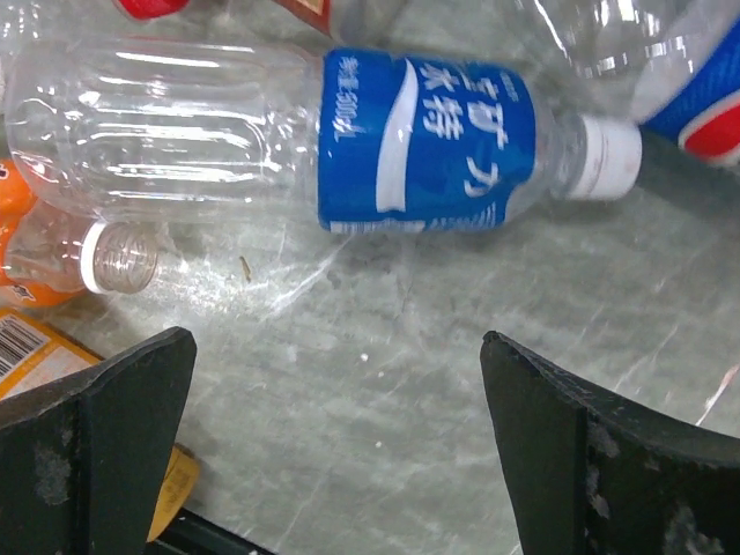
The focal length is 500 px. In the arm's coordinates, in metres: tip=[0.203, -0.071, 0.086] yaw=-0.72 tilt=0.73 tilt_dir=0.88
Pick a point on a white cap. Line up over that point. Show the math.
White cap: at (614, 145)
Spot straight below the gripper: (348, 291)
Gap right in the picture ≈ 0.095 m
Gap up in the picture ≈ 0.061 m
Picture right, in the arm's axes = (cos(yaw), sin(yaw)) = (cos(-0.72), sin(-0.72)) = (0.752, -0.659)
Picture up, in the arm's axes = (-sin(yaw), cos(yaw)) = (0.659, 0.752)
Move = gap right × picture right + gap up × picture up = 0.095 × (0.752, -0.659) + 0.061 × (0.659, 0.752) = (0.112, -0.017) m
New position = tip + move = (0.203, -0.071) + (0.112, -0.017) = (0.315, -0.088) m
Length of the move = √(0.112² + (-0.017)²) = 0.113 m
Already lined up (within 0.02 m)? 0.113 ≥ 0.02, so no
